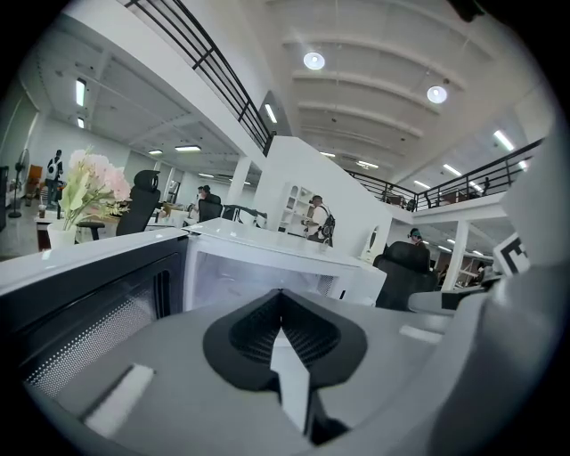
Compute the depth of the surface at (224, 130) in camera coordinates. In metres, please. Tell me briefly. About 1.880 meters from the camera.
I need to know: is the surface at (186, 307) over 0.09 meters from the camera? Yes.
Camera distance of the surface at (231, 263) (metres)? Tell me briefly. Around 0.467 meters.
